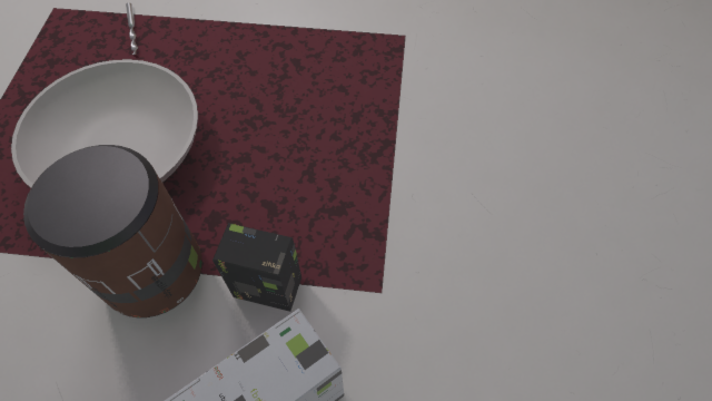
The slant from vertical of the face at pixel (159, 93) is 45°.
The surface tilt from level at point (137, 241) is 90°.
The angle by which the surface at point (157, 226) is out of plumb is 0°.
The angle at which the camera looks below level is 60°.
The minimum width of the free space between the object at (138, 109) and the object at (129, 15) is 1.7 inches.
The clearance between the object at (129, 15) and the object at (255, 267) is 9.6 inches.
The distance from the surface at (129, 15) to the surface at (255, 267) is 13.4 inches.
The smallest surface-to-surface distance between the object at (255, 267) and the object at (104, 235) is 1.1 inches.
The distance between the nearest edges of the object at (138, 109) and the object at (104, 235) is 0.4 inches.
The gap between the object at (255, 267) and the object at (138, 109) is 3.2 inches.
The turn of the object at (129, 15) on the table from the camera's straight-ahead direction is 17°.
